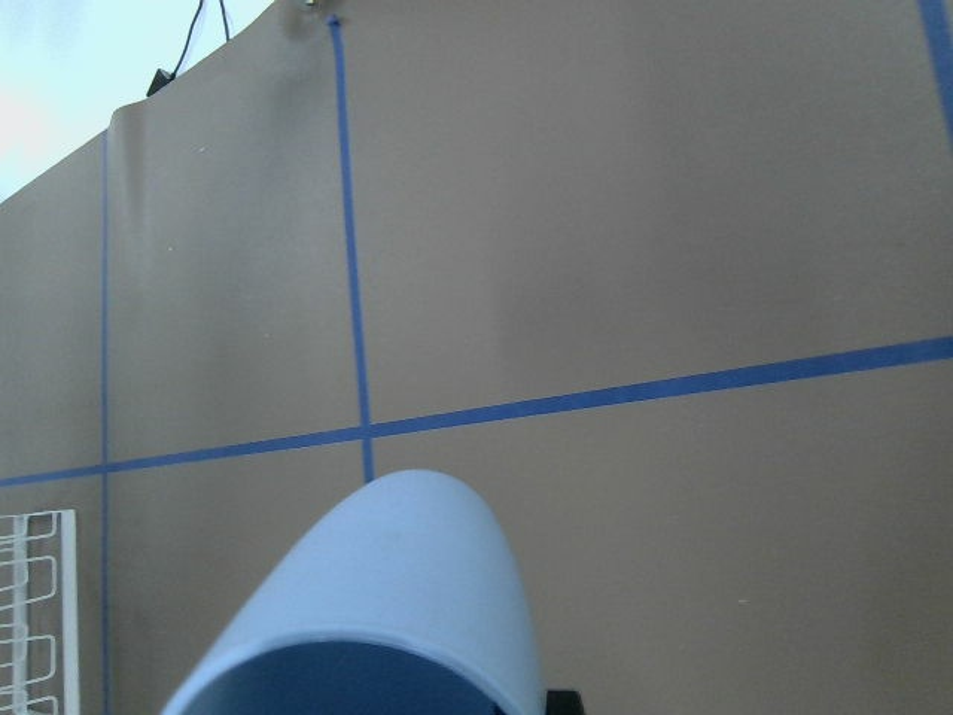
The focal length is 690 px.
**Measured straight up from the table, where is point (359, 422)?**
0.0cm

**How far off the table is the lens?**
37.6cm

